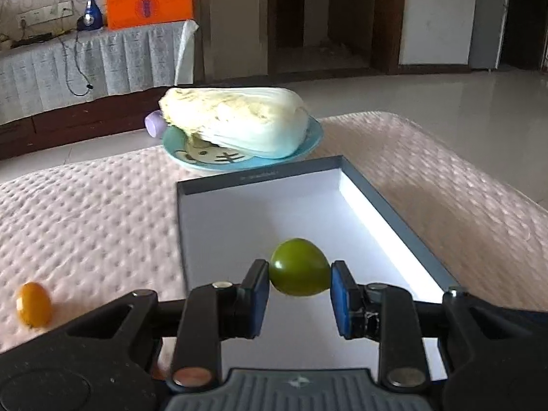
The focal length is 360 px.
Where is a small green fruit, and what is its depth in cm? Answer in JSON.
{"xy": [299, 269], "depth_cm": 14.6}
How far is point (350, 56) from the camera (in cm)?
302.0
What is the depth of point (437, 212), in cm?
36.5
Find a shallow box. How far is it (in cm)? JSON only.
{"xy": [234, 218], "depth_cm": 34.4}
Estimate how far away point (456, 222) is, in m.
0.350
